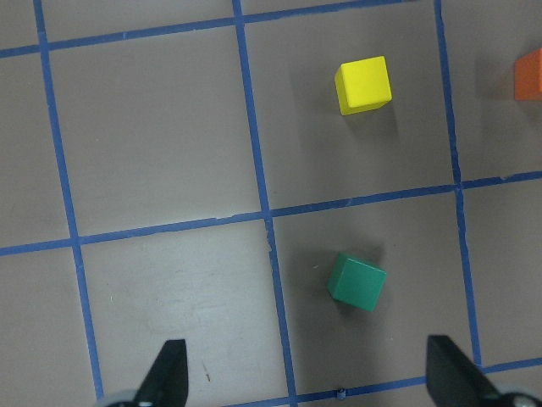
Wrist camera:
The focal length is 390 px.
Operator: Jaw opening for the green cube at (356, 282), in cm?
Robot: About 5.6 centimeters.
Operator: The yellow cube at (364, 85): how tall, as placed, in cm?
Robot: About 5.0 centimeters.
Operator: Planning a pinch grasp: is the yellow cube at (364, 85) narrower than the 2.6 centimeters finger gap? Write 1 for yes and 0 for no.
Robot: 0
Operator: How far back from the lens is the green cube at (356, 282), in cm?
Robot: About 44.1 centimeters.
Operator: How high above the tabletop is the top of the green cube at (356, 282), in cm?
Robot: About 5.3 centimeters.
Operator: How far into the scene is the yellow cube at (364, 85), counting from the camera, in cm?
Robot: About 43.6 centimeters.
